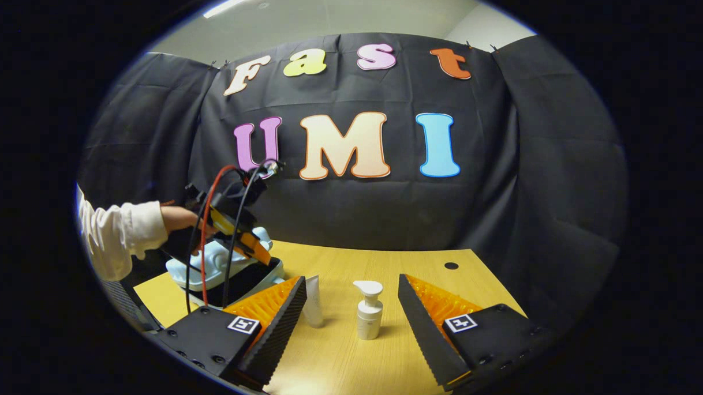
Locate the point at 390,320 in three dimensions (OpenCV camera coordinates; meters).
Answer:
(0.095, 0.345, 0.349)

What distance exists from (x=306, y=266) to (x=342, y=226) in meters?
0.241

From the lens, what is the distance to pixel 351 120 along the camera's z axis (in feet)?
2.352

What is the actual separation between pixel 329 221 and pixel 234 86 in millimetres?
1094

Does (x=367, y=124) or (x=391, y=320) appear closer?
(x=391, y=320)

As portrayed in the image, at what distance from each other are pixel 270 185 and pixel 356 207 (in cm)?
40.2

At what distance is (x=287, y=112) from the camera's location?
0.739 metres

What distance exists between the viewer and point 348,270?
600 millimetres

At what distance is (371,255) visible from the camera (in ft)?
2.305

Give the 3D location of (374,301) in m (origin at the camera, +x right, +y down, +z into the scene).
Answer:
(0.039, 0.202, 0.265)

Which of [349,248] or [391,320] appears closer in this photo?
[391,320]

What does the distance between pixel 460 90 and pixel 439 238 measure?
79.0 centimetres

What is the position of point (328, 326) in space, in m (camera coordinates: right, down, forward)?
(-0.056, 0.350, 0.337)

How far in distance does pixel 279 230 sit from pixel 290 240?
3.03 inches

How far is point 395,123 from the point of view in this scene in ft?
2.254

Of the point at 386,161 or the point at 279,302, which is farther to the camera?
the point at 386,161

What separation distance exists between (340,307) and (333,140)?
26.73 inches

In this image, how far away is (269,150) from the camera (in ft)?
2.444

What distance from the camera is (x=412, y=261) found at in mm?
636

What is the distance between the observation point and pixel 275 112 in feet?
2.417

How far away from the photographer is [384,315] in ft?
1.216

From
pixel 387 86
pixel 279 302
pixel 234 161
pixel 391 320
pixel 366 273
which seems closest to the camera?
pixel 279 302

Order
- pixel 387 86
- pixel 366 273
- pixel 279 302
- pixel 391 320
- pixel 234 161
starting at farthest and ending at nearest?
1. pixel 234 161
2. pixel 387 86
3. pixel 366 273
4. pixel 391 320
5. pixel 279 302
